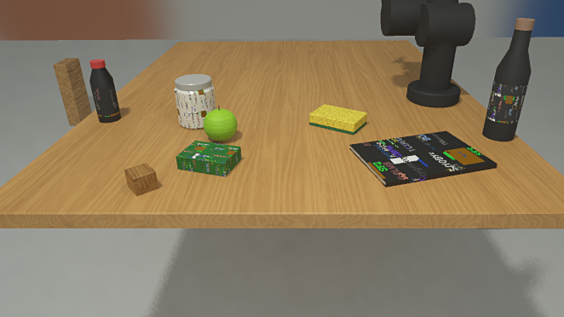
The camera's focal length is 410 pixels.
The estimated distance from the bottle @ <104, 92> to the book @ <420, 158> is 673 millimetres.
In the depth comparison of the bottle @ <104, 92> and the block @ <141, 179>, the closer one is the block.
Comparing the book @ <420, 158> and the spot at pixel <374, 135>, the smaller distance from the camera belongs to the book @ <420, 158>.
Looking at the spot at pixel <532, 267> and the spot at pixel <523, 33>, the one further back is the spot at pixel <532, 267>.
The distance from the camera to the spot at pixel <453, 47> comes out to 934 millimetres.
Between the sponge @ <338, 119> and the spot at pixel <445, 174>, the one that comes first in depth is the spot at pixel <445, 174>.
